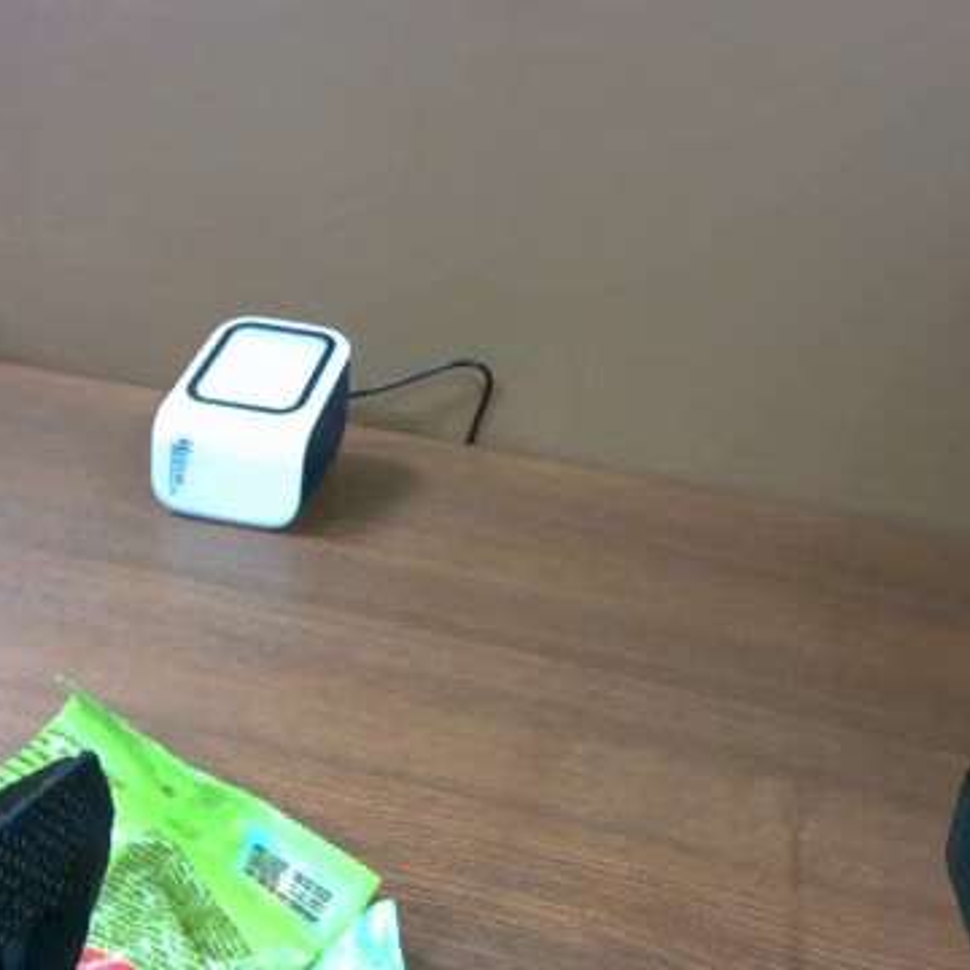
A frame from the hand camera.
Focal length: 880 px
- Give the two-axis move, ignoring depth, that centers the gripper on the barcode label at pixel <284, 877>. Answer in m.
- 0.076 metres to the left, 0.148 metres down
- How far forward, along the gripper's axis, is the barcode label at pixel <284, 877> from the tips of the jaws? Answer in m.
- 0.118 metres
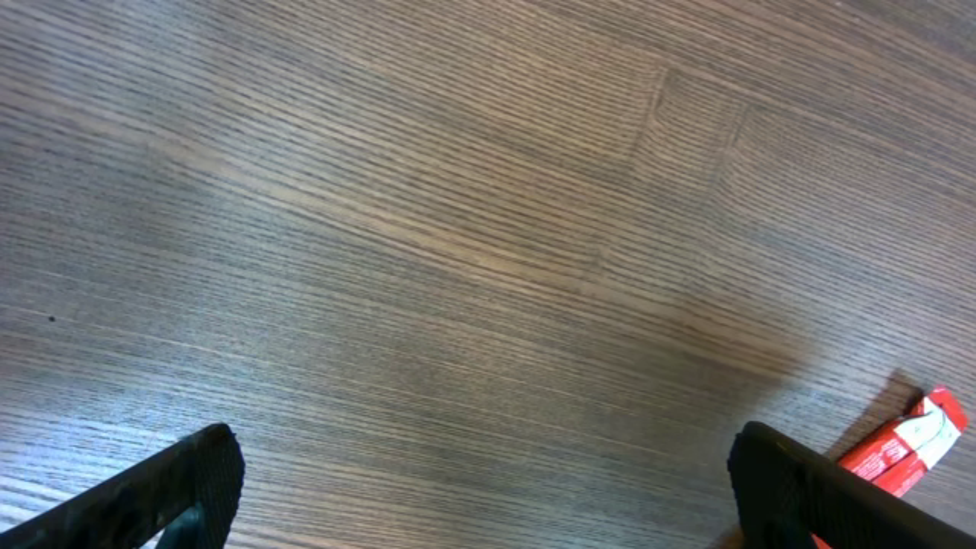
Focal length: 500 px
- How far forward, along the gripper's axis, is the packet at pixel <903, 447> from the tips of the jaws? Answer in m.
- 0.093 metres
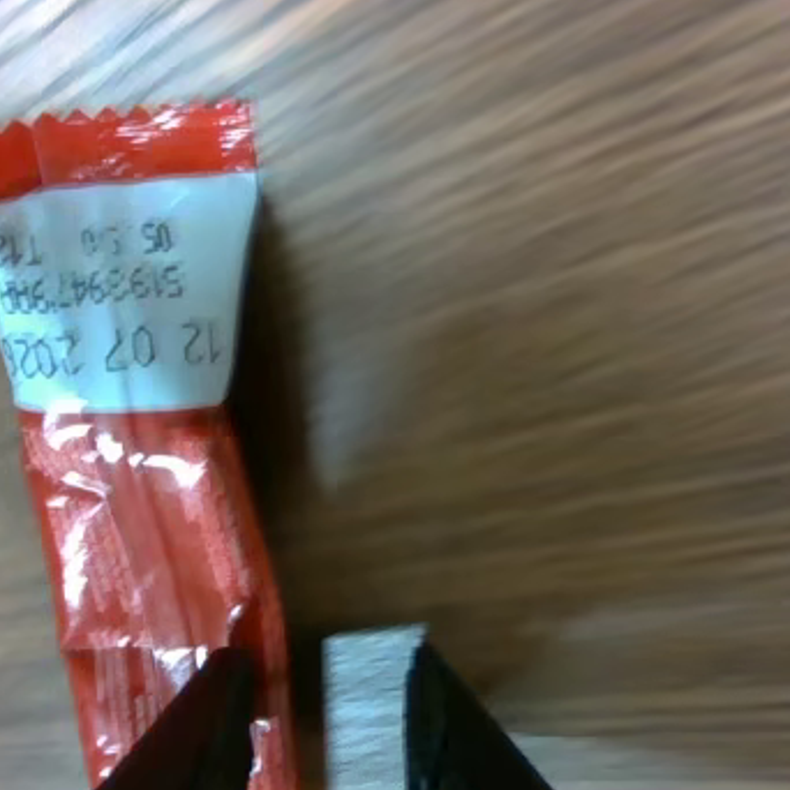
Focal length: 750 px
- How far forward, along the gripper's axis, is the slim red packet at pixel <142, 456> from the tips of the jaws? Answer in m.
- 0.006 metres
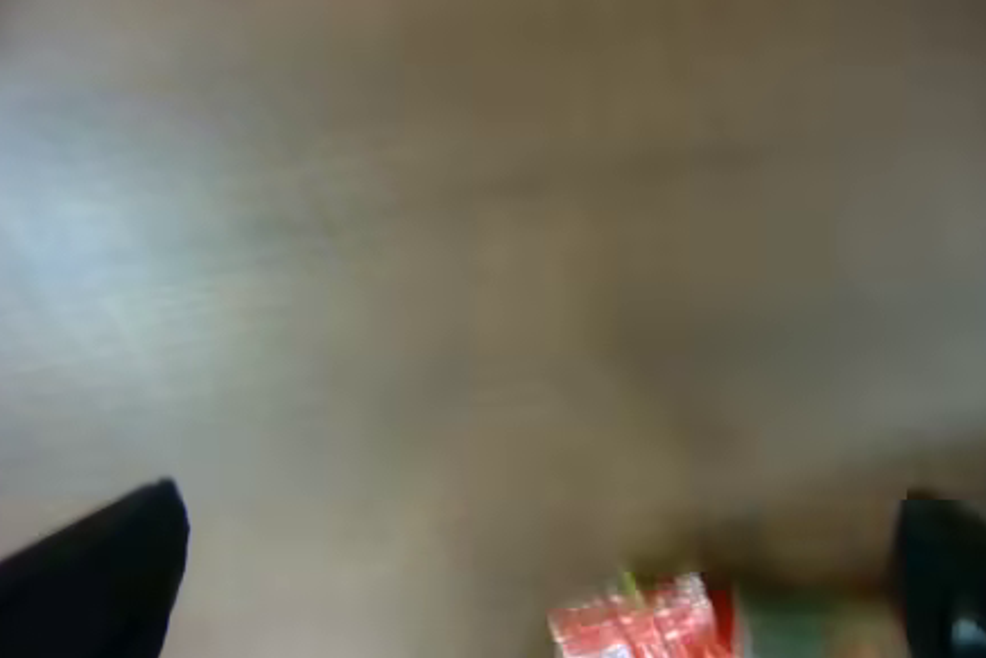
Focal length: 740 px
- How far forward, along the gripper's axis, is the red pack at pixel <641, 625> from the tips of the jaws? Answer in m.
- 0.064 metres
